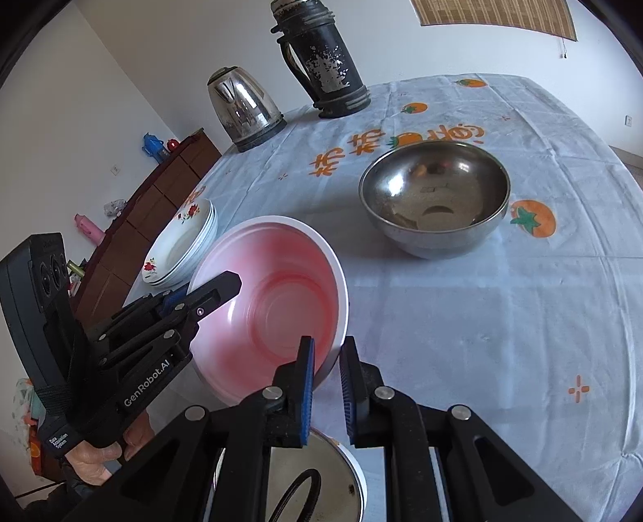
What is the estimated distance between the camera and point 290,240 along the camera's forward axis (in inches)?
6.34

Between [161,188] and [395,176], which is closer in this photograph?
[395,176]

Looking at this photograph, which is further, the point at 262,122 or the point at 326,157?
the point at 262,122

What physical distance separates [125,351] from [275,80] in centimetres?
211.4

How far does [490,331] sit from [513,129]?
334mm

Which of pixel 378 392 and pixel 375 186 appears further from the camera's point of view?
pixel 375 186

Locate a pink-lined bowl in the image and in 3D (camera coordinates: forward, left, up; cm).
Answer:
(280, 300), at (19.4, 3.2, -3.0)

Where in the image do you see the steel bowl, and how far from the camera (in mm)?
[434,201], 213 mm

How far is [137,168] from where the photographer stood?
1929 millimetres

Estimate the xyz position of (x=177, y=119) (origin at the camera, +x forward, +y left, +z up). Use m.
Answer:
(2.050, 1.512, 1.535)

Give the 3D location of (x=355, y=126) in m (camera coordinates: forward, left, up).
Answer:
(0.438, -0.065, 0.263)

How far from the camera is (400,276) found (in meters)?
0.211

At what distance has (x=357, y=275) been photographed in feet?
0.758

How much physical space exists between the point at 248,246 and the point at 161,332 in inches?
3.22

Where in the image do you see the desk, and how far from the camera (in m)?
[485, 324], 0.154 m

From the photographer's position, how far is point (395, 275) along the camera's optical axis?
0.215 metres

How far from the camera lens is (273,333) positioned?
187 mm

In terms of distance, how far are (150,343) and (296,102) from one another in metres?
2.104

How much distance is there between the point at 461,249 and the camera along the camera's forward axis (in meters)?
0.166

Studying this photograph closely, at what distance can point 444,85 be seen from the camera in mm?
449
